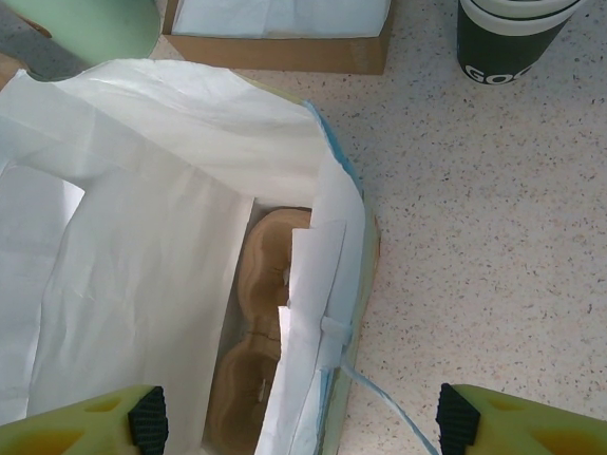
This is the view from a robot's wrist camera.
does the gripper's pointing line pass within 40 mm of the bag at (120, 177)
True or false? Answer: false
